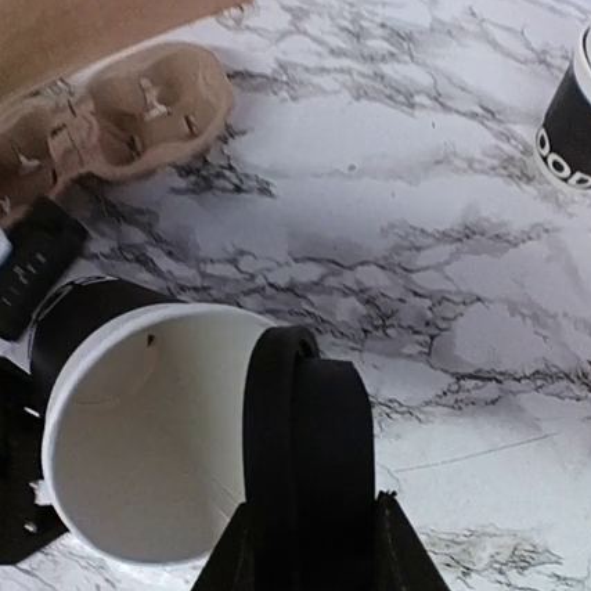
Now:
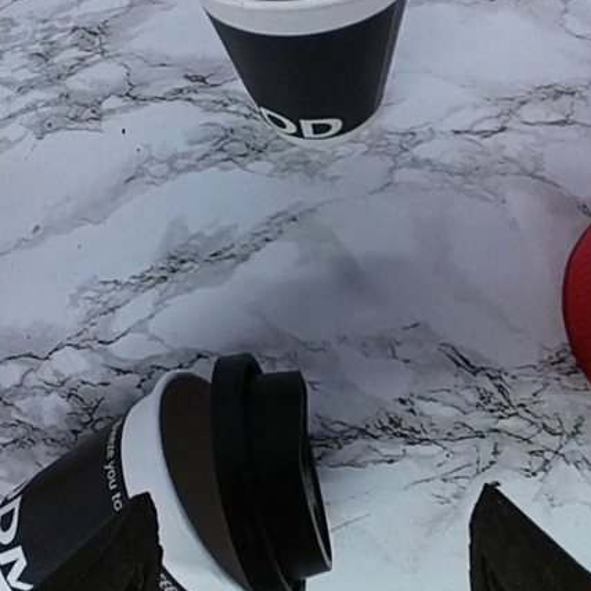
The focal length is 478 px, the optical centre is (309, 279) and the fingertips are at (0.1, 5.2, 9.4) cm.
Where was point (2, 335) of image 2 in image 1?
[305, 239]
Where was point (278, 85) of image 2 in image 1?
[576, 143]
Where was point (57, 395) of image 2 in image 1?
[355, 299]
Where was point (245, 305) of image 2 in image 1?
[512, 275]
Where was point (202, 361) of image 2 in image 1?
[479, 304]
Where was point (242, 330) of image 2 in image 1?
[508, 290]
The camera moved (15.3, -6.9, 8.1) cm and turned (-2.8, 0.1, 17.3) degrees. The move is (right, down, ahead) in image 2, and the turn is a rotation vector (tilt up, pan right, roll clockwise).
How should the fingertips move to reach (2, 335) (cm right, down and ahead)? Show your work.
Same point in image 1: (305, 239)
Lens distortion: too large to triangulate
Estimated depth ≈ 22.1 cm
Right of the camera ≈ -16.6 cm
Down from the camera ≈ 3.0 cm
From the fingertips = (right, down, depth) - fingertips = (-16.6, 3.0, 22.1) - (0.1, 5.2, 9.4) = (-16.7, -2.2, 12.7) cm
Between the fingers? no
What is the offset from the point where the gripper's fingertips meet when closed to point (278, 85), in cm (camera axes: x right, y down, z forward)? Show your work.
Same point in image 1: (576, 143)
Lens distortion: too large to triangulate
Estimated depth ≈ 17.3 cm
Right of the camera ≈ -1.2 cm
Down from the camera ≈ -7.5 cm
From the fingertips = (right, down, depth) - fingertips = (-1.2, -7.5, 17.3) - (0.1, 5.2, 9.4) = (-1.3, -12.7, 7.9) cm
Between the fingers? no
